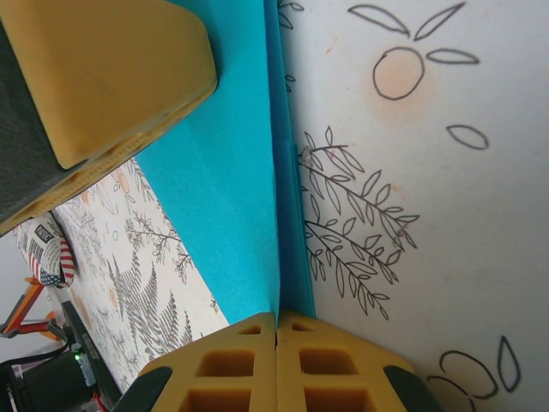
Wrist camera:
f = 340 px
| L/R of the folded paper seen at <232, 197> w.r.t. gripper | left |
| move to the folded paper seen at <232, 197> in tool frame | 13 mm left / 33 mm up / 16 mm forward |
